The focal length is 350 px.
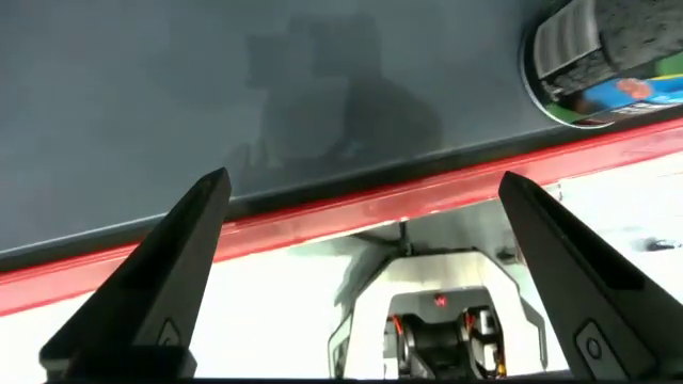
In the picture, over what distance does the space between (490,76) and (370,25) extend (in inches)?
2.56

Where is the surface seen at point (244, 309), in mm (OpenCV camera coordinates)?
(-295, 334, 1064)

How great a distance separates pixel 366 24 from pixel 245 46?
6.0 cm

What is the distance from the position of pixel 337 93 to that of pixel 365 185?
4.7 centimetres

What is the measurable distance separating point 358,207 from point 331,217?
1.4cm

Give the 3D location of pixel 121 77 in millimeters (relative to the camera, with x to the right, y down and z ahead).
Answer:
(-105, -59, 164)

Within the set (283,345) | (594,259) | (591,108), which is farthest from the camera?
(283,345)

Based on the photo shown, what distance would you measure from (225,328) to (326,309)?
30.9cm

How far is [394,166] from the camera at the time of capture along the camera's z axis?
0.170 m

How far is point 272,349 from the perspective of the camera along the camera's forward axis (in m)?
1.079

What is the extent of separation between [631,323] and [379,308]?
89.2 centimetres

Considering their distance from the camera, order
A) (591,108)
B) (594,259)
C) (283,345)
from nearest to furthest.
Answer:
(594,259)
(591,108)
(283,345)

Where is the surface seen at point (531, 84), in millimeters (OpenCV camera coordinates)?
(94, -57, 170)

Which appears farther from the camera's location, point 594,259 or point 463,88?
point 463,88

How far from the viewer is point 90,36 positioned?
16.4 cm

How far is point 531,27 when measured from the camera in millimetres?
173

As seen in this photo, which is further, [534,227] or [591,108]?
[591,108]

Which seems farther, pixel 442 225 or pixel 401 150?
pixel 442 225

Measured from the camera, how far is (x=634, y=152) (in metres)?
0.179

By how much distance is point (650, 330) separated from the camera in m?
0.070

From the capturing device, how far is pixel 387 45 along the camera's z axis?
17.1 centimetres

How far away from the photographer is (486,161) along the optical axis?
0.175 m

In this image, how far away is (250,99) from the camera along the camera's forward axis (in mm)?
167
